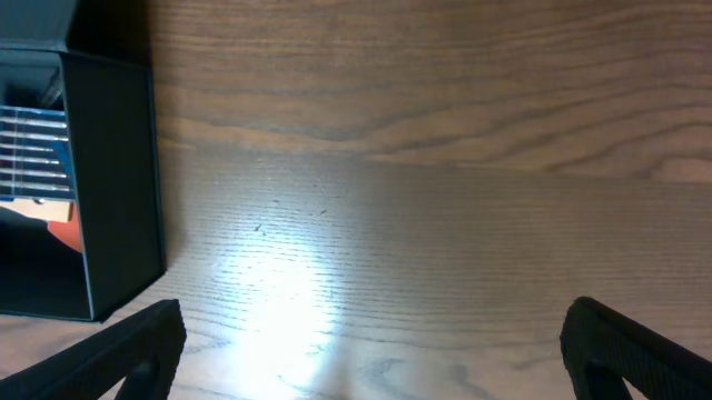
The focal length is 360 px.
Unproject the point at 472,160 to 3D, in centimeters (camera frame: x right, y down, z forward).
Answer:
(9.4, -3.0, 28.4)

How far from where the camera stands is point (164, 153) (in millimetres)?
304

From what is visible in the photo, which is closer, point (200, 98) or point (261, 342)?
point (200, 98)

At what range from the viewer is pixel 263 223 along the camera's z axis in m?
0.311

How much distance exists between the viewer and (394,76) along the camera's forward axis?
275 mm

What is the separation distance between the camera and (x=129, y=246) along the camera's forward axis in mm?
287

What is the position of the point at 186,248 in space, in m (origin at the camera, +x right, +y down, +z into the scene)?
(-0.149, 0.045, 0.323)

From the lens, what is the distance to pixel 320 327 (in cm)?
32.9

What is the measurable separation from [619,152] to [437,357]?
225 mm

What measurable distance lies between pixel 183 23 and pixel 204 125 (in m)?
0.078

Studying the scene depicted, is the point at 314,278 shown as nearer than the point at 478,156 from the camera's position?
No

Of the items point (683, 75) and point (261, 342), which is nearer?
point (683, 75)

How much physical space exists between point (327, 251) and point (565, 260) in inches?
7.80

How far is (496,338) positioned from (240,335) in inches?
9.19

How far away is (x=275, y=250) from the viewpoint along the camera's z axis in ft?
1.037

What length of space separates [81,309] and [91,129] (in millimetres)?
139

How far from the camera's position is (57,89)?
294 mm

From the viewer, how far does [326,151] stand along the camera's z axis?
0.292 metres

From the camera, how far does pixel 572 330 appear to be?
3.31 inches

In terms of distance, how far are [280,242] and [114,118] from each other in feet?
0.515

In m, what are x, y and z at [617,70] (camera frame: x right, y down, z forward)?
(0.193, -0.093, 0.260)
